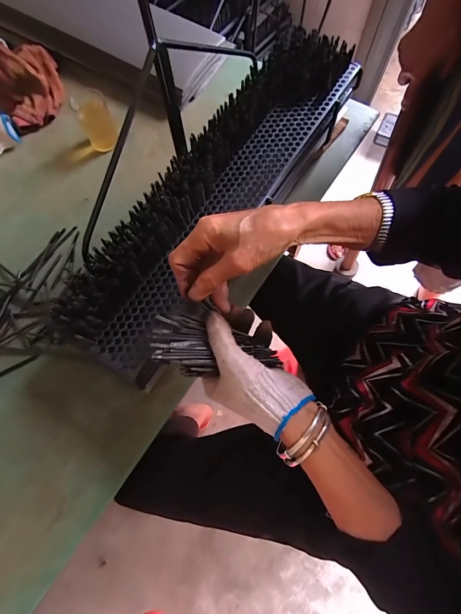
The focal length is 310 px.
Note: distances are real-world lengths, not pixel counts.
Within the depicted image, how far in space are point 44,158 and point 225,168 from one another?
1.257ft

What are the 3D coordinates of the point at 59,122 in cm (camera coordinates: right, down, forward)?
(-33.7, -36.4, 60.7)

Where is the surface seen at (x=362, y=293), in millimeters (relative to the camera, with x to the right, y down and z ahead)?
(214, -23, 500)

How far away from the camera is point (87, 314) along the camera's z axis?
0.34 metres

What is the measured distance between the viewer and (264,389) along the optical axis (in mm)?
273

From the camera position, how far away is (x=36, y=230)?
533 millimetres

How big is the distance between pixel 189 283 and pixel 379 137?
1.36m

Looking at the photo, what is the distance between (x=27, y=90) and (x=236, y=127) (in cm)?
45.7

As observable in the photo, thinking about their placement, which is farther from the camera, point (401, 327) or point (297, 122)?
point (297, 122)

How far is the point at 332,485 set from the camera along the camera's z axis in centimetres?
26.3

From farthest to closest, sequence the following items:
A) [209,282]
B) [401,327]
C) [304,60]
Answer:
[304,60] > [401,327] > [209,282]

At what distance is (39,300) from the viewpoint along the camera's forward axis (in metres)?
0.48

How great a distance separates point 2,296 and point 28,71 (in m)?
0.43

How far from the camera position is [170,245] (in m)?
0.41

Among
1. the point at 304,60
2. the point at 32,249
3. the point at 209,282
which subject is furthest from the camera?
the point at 32,249

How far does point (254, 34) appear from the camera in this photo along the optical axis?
986 millimetres

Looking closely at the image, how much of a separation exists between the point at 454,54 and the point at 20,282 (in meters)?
0.73

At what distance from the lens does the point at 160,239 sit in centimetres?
38.3

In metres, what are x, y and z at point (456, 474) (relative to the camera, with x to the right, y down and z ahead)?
(0.179, 0.132, 0.243)

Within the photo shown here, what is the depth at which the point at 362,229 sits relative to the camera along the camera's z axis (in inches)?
13.07

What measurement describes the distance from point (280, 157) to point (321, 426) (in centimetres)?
36.7

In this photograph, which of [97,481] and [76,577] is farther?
[76,577]

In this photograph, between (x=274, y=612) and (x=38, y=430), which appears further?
(x=274, y=612)
